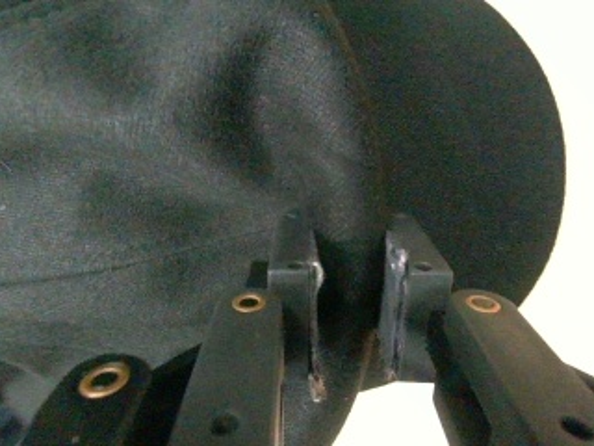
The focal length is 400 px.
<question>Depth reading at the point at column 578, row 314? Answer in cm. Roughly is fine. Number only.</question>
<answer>28</answer>
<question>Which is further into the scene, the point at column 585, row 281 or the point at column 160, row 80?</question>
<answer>point at column 585, row 281</answer>
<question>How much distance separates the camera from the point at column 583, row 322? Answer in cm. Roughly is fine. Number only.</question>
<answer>28</answer>
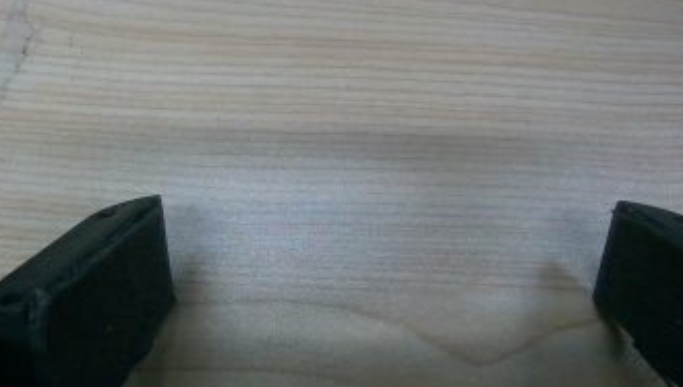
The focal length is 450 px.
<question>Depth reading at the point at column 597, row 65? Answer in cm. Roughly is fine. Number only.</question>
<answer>15</answer>
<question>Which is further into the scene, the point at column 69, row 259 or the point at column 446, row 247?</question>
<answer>point at column 446, row 247</answer>
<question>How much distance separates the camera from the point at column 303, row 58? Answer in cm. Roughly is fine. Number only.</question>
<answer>15</answer>
